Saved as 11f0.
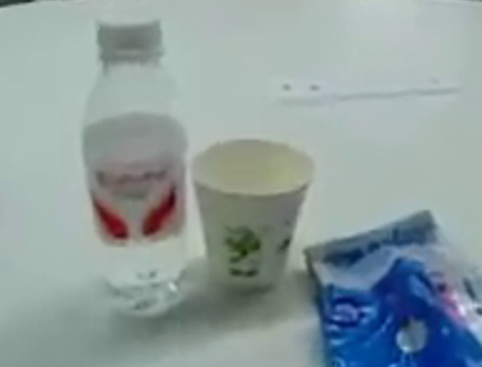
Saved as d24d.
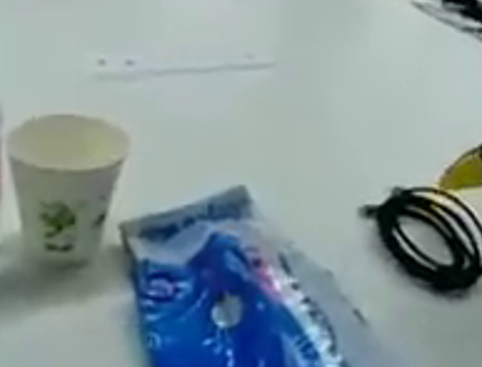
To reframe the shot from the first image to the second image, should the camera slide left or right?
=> right
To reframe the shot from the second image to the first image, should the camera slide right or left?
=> left
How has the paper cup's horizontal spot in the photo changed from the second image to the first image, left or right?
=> right
